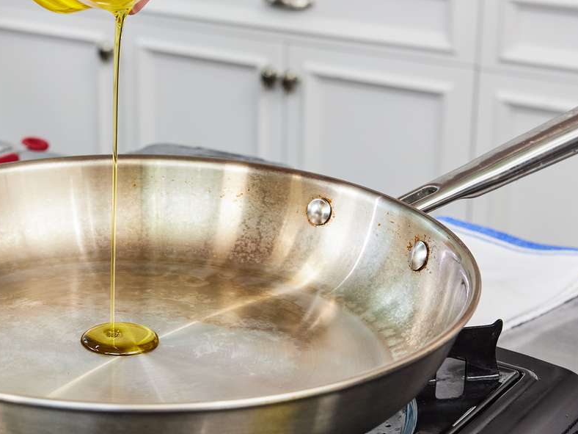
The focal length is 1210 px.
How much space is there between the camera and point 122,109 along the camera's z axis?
99.0 inches

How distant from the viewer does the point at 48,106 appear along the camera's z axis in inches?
104

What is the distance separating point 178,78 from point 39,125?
412mm

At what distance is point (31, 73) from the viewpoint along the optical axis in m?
2.63

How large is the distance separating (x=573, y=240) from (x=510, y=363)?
1449mm

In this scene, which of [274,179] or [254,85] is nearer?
[274,179]

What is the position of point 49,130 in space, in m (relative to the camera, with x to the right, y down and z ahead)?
(-0.53, -0.19, 2.65)

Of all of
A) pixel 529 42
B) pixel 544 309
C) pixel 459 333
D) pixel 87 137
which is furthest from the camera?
pixel 87 137

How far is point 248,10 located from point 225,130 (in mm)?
258

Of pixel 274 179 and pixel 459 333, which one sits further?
pixel 274 179

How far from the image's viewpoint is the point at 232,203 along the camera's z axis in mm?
866

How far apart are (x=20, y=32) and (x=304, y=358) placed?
204 centimetres

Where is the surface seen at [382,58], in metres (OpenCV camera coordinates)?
(0.17, -0.28, 2.18)

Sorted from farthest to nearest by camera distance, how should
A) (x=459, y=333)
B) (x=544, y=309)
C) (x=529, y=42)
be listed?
(x=529, y=42) > (x=544, y=309) > (x=459, y=333)

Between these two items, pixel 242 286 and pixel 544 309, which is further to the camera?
pixel 544 309

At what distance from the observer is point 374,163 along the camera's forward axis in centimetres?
228

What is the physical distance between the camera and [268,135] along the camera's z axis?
2.36 meters

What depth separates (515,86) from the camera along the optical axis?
2.08 meters

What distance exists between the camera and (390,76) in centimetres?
218

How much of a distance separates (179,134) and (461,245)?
1818 mm

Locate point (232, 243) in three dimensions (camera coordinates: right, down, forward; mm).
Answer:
(-40, 19, 866)

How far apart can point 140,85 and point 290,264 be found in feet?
5.50

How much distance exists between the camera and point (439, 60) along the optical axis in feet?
6.99
